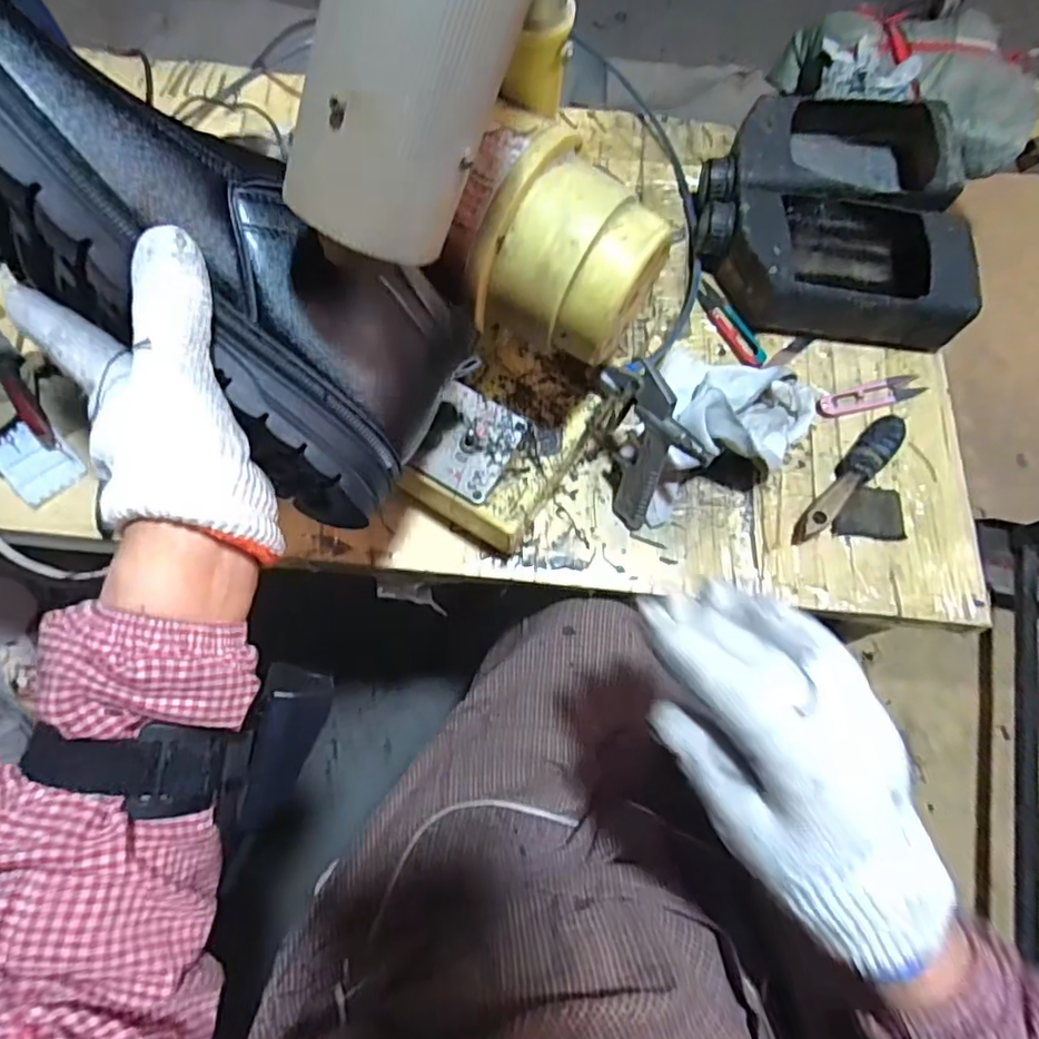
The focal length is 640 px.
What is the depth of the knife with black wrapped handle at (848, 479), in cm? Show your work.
Edge pixels: (899, 416), (801, 543)
Physical size ≈ 13.0 cm
Size in the image = √((899 − 801)² + (543 − 416)²) = 160 px
Distance = focal length × physical size ÷ size in the image = 640 × 13.0 ÷ 160 = 52.0 cm
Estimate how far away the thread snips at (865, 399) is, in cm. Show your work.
Edge pixels: (818, 413), (926, 387)
Physical size ≈ 9.8 cm
Size in the image = √((926 − 818)² + (413 − 387)²) = 111 px
Distance = focal length × physical size ÷ size in the image = 640 × 9.8 ÷ 111 = 56.5 cm
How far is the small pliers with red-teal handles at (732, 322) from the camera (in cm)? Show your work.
Edge pixels: (699, 282), (760, 367)
Physical size ≈ 9.4 cm
Size in the image = √((760 − 699)² + (367 − 282)²) = 105 px
Distance = focal length × physical size ÷ size in the image = 640 × 9.4 ÷ 105 = 57.3 cm
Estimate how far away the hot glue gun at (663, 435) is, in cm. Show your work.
Edge pixels: (624, 367), (639, 529)
Physical size ≈ 12.1 cm
Size in the image = √((639 − 624)² + (529 − 367)²) = 163 px
Distance = focal length × physical size ÷ size in the image = 640 × 12.1 ÷ 163 = 47.5 cm
